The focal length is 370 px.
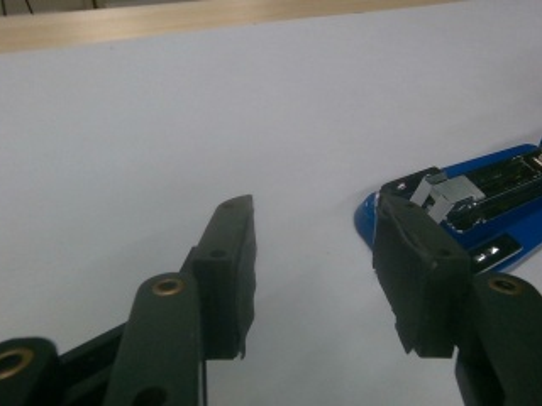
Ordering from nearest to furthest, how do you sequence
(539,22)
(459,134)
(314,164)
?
(314,164)
(459,134)
(539,22)

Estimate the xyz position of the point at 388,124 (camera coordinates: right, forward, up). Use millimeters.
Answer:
(72, 223, 48)

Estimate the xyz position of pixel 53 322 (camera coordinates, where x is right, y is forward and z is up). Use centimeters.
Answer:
(-7.3, 12.5, -4.0)

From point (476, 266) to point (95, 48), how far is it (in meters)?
0.246

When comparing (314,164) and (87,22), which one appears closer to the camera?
(314,164)

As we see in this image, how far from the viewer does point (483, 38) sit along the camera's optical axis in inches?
12.98

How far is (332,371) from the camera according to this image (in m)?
0.125

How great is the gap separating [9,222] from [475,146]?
0.244 meters

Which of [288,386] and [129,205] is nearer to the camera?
[288,386]

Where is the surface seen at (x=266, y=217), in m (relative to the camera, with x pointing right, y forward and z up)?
(-0.002, 0.165, -0.006)

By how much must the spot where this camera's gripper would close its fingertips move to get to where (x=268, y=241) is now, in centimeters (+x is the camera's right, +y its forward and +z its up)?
(-1.3, 4.3, -0.9)

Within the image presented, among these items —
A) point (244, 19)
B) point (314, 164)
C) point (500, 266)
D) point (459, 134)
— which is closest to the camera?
point (500, 266)

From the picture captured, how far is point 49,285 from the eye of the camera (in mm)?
133

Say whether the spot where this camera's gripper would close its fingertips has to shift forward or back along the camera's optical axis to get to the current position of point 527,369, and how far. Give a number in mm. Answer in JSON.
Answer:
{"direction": "back", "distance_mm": 64}

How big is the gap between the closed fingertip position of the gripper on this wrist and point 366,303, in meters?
0.050

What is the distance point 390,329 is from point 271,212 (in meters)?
0.069

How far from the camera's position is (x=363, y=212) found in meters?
0.166

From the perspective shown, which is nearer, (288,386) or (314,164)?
(288,386)

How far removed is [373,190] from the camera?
0.185 metres

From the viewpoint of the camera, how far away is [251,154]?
0.190 metres

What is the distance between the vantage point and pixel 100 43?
0.239 meters

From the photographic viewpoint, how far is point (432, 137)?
22.1 centimetres

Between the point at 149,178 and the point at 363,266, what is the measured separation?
0.103 metres

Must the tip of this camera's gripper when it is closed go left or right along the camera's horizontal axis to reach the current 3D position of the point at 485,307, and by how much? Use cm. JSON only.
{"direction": "right", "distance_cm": 2.5}

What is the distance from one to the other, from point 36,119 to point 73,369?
166 millimetres

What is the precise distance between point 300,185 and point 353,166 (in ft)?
0.110

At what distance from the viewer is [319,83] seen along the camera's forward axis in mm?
243
